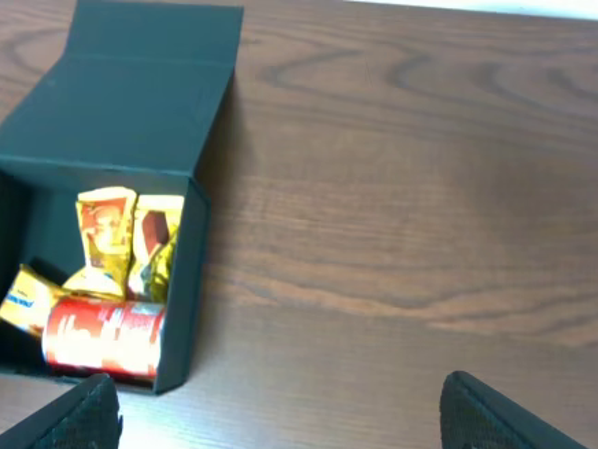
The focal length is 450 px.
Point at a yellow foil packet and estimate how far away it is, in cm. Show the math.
Location: (34, 294)
Endpoints: (18, 328), (43, 279)
Size in the image = sqrt((43 - 18)^2 + (328 - 279)^2) = 55 px
True size ≈ 5.0 cm
Depth = focal length * true size / size in the image = 450 * 5.0 / 55 = 40.9 cm
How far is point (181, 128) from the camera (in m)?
0.417
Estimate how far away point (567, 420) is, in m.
0.391
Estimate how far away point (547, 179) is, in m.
0.440
